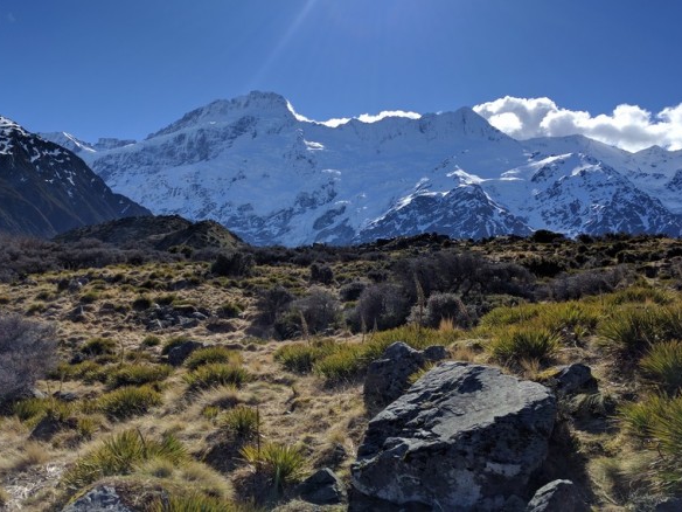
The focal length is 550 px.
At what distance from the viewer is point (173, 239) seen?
254 feet

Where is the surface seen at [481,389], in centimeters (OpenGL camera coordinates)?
(148, -141, -585)

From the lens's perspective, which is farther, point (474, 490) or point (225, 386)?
point (225, 386)

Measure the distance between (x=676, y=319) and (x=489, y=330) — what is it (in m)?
3.21

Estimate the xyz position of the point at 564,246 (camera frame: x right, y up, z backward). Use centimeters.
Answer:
(1811, 79, -4531)

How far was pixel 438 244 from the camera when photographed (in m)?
57.6

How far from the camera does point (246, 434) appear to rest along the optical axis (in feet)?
24.3

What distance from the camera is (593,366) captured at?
741 cm

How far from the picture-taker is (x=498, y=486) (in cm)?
484

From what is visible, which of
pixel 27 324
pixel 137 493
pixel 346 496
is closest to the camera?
pixel 137 493

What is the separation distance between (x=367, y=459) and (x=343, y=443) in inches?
53.0

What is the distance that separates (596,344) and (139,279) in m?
27.0

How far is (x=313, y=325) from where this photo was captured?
19.0 m

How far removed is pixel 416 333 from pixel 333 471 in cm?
465

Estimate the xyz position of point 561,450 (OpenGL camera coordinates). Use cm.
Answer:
(211, -187, -537)

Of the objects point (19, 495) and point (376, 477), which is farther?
point (19, 495)

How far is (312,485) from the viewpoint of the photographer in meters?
5.78

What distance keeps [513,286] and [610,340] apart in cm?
1477

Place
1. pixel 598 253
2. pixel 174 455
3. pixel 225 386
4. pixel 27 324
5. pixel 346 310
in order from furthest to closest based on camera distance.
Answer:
pixel 598 253 → pixel 346 310 → pixel 27 324 → pixel 225 386 → pixel 174 455

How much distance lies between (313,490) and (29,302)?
2277cm

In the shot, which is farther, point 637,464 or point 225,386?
point 225,386

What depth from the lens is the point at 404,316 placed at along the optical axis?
17.6 m

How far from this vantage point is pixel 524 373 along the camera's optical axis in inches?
282
